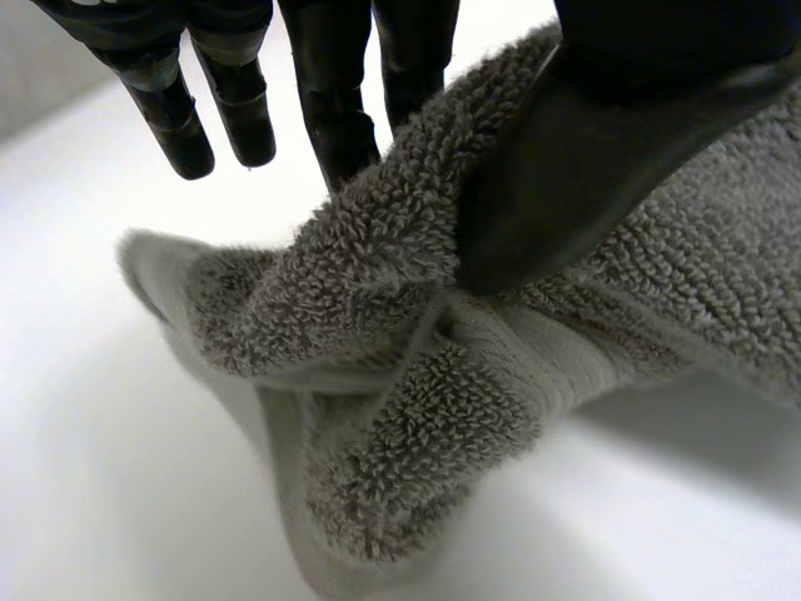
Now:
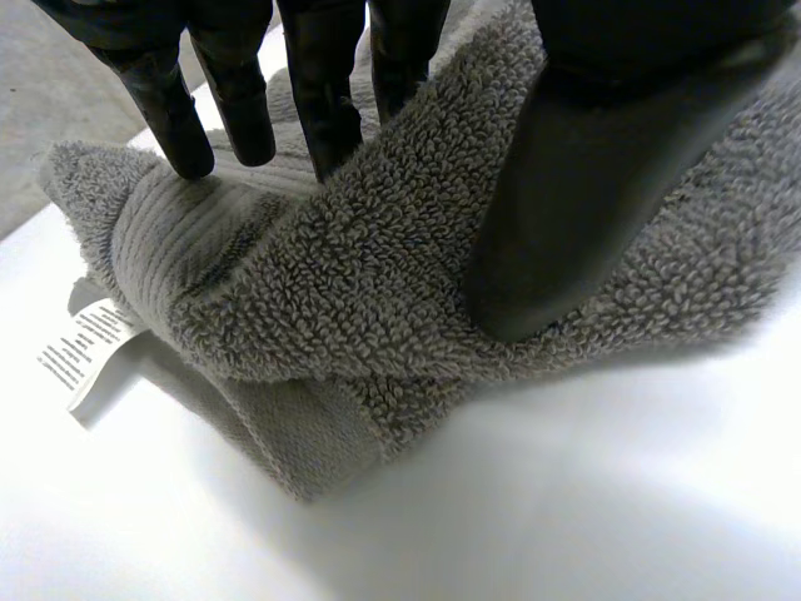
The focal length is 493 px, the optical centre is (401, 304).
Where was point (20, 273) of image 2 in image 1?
[82, 151]
